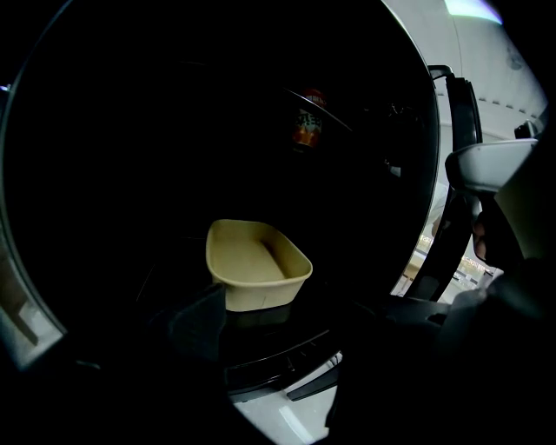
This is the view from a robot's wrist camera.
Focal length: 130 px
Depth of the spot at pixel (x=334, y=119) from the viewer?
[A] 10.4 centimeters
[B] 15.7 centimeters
A
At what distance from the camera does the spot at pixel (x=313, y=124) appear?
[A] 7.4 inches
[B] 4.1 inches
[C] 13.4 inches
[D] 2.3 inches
A
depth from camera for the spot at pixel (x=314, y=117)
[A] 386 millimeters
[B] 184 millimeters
B
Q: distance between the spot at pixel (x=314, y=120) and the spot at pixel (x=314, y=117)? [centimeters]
0.5 centimeters
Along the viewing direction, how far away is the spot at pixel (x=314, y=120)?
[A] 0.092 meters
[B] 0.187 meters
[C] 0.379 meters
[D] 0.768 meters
B
